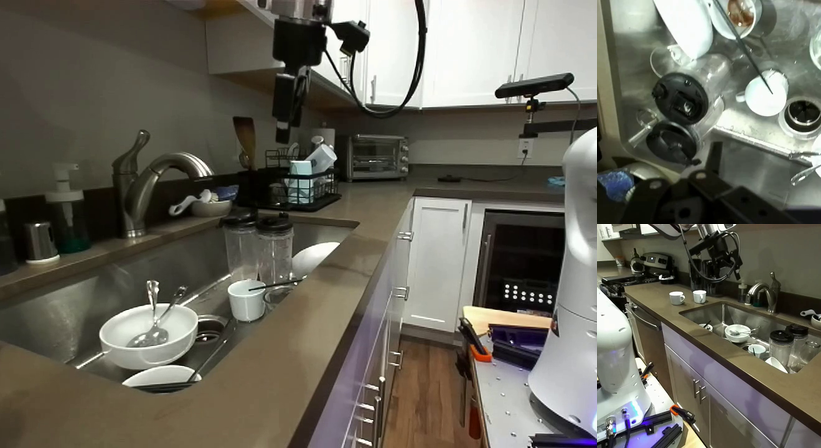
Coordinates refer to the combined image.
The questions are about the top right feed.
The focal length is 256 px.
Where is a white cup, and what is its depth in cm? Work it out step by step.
Location: (761, 103)
Endpoints: (759, 114), (774, 69)
Apparent size = sqrt((774 - 759)**2 + (114 - 69)**2) = 47 px
True size ~ 10.6 cm
Depth = focal length * true size / apparent size = 256 * 10.6 / 47 = 57.7 cm
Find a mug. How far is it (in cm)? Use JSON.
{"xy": [758, 15], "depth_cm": 50.4}
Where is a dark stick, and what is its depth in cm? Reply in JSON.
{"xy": [749, 57], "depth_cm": 55.9}
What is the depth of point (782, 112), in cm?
63.6
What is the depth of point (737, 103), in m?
0.655
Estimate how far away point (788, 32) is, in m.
0.536
